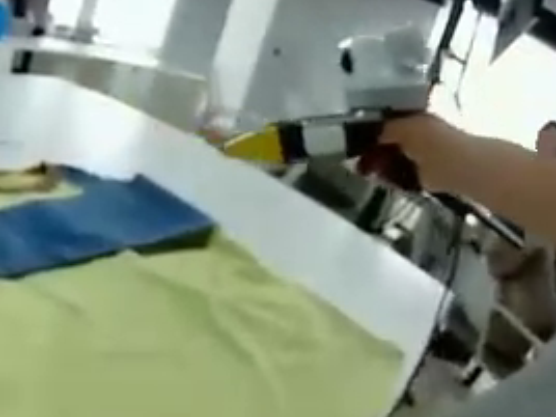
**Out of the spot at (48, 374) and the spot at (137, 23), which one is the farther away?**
spot at (137, 23)

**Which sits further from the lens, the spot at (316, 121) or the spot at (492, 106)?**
spot at (492, 106)

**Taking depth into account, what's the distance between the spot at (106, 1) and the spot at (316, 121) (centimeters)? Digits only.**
603.9

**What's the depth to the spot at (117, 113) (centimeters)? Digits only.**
91.4

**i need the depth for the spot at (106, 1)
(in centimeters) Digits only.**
524.9

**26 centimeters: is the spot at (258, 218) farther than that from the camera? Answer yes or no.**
yes

